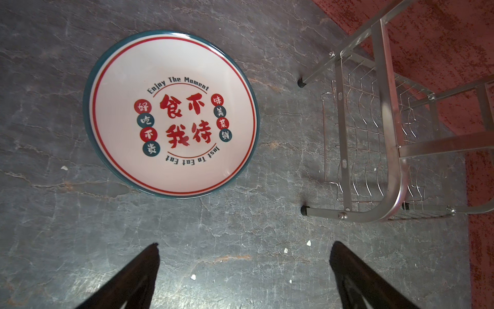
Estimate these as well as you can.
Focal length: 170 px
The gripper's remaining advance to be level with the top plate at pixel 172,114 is 16.0 centimetres.
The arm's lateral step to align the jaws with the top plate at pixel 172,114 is 9.4 centimetres to the left.
